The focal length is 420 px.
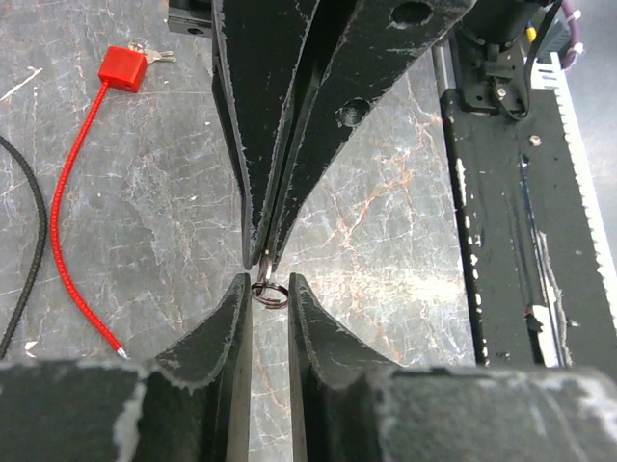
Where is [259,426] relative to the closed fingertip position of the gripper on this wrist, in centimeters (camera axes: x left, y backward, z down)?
(2.1, -13.9, 11.8)

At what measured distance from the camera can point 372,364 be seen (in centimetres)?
7.6

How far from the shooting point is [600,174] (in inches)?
15.99

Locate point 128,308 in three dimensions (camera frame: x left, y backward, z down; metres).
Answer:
(0.133, -0.298, 0.057)

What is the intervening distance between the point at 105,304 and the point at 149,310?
33mm

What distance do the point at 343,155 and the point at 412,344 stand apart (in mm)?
167

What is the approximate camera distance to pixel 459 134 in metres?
0.398

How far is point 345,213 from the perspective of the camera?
353mm

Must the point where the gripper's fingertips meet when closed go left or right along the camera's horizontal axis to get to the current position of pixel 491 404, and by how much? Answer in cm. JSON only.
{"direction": "right", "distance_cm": 2.8}

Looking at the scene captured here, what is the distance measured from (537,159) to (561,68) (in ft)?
0.393

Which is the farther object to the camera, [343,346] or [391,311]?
[391,311]

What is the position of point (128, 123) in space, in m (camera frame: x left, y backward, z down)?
(0.155, -0.348, -0.093)

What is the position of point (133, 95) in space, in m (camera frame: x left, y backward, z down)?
(0.155, -0.357, -0.120)

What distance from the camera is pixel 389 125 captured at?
15.35 inches

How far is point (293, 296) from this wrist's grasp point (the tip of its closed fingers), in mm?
31

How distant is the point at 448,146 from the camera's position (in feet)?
1.303

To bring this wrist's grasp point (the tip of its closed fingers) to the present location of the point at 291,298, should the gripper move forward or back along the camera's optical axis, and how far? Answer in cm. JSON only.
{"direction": "back", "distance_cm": 3.1}

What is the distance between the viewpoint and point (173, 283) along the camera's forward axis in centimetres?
31.0

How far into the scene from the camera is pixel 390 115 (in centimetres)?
39.4

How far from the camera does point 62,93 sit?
1.138 ft

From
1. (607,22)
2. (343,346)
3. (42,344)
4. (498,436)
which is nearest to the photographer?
(498,436)

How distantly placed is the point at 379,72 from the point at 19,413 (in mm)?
95

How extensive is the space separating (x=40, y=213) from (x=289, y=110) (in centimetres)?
28.0

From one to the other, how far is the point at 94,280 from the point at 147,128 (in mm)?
136

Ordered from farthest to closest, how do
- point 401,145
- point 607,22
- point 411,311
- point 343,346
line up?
point 607,22
point 401,145
point 411,311
point 343,346
